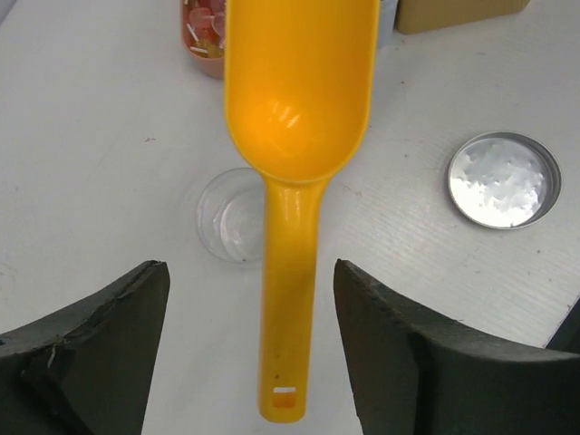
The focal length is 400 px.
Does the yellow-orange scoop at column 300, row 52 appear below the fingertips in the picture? No
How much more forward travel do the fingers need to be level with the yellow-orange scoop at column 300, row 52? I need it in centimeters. 6.3 cm
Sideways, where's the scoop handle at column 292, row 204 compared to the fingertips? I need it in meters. 0.016 m to the right
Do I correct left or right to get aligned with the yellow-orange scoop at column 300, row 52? Right
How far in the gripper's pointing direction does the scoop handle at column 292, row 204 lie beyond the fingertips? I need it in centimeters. 2.3 cm
